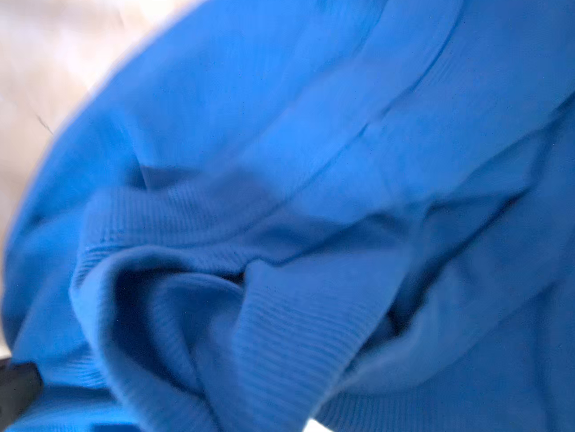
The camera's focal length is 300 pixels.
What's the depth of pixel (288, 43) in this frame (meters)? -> Around 0.13 meters.
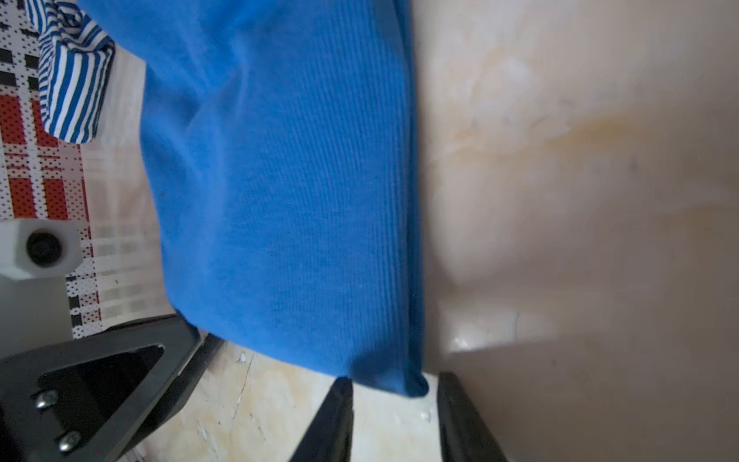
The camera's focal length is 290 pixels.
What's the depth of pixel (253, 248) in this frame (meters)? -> Around 0.12 meters.
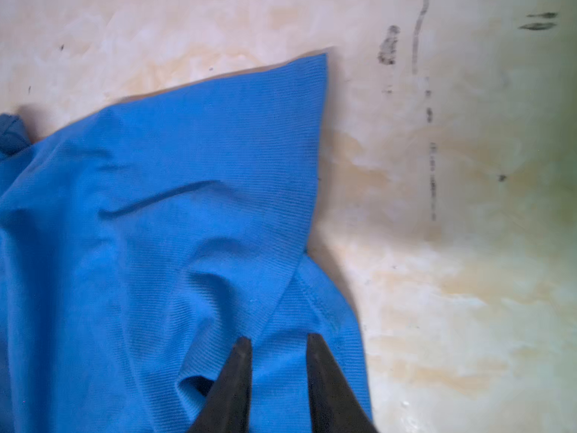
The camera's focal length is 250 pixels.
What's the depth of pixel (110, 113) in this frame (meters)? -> Around 0.19 meters.
